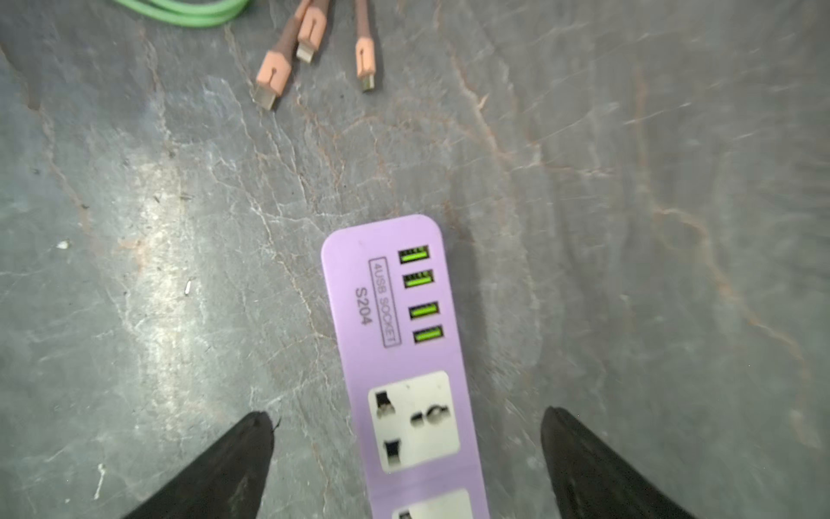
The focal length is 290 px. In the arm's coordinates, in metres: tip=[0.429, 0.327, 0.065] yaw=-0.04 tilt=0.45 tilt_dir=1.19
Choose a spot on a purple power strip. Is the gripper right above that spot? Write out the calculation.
Purple power strip: pixel (381, 355)
Where the gripper would land: (392, 386)
Offset right in the image ≈ -0.004 m
Offset up in the image ≈ 0.012 m
Image right, in the arm's axes = (cos(yaw), sin(yaw)) = (cos(-0.04), sin(-0.04)) = (0.999, -0.040)
Image up, in the arm's axes = (-sin(yaw), cos(yaw)) = (0.040, 0.999)
Move = offset right × image right + offset up × image up = -0.004 × (0.999, -0.040) + 0.012 × (0.040, 0.999) = (-0.004, 0.012) m
Goal = tip + move = (0.429, 0.327) + (-0.004, 0.012) = (0.425, 0.339) m
Distance to move = √((-0.004)² + 0.012²) = 0.013 m
Lined up (within 0.02 m)? 0.013 < 0.02, so yes
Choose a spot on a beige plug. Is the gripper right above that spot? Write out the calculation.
Beige plug: pixel (312, 27)
Where the gripper would land: (392, 386)
Offset right in the image ≈ -0.033 m
Offset up in the image ≈ 0.146 m
Image right, in the arm's axes = (cos(yaw), sin(yaw)) = (cos(-0.04), sin(-0.04)) = (0.999, -0.040)
Image up, in the arm's axes = (-sin(yaw), cos(yaw)) = (0.040, 0.999)
Move = offset right × image right + offset up × image up = -0.033 × (0.999, -0.040) + 0.146 × (0.040, 0.999) = (-0.027, 0.147) m
Goal = tip + move = (0.429, 0.327) + (-0.027, 0.147) = (0.402, 0.474) m
Distance to move = √((-0.027)² + 0.147²) = 0.149 m
Lined up (within 0.02 m)? 0.149 ≥ 0.02, so no
